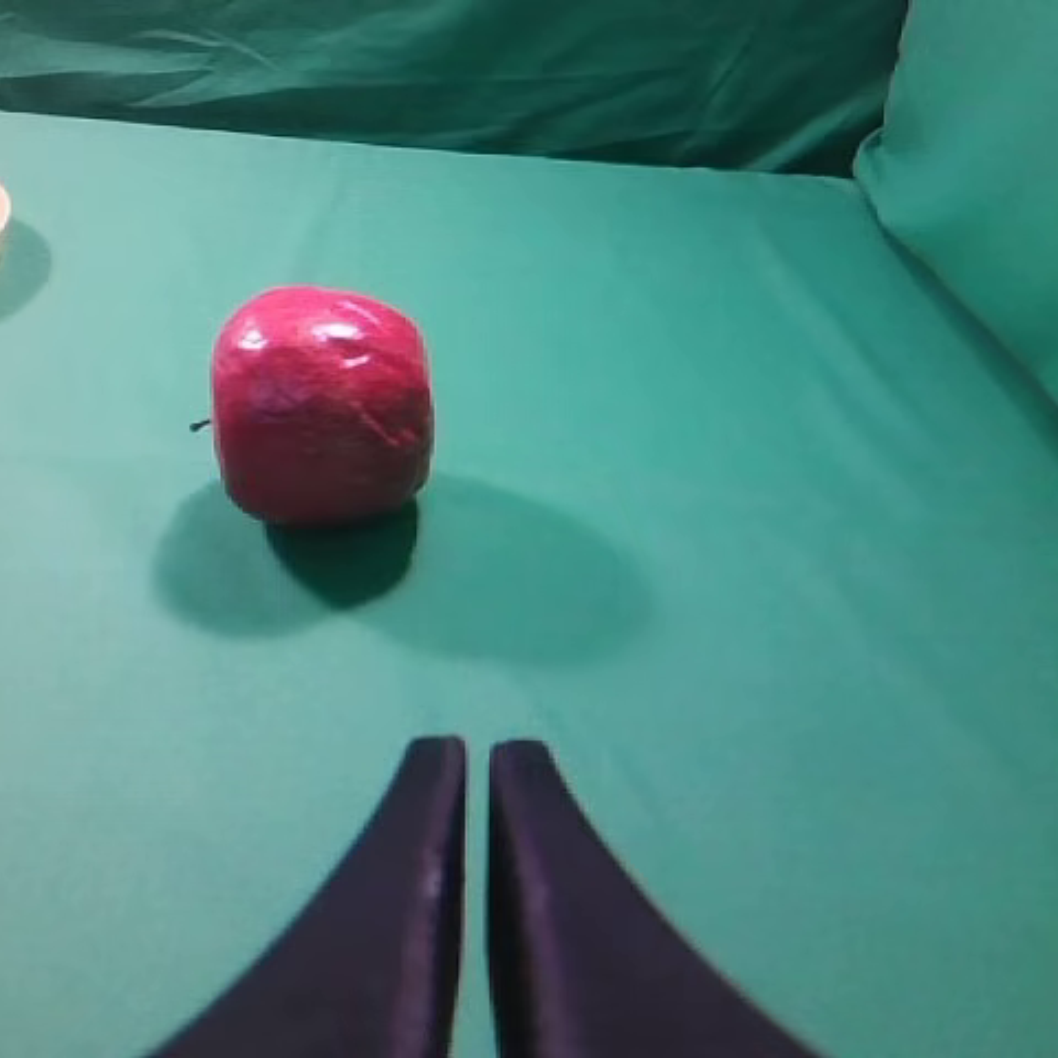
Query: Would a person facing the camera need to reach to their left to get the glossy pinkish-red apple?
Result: No
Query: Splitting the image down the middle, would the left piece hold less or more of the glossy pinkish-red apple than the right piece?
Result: More
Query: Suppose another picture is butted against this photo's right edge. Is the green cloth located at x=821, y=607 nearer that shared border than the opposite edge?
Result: Yes
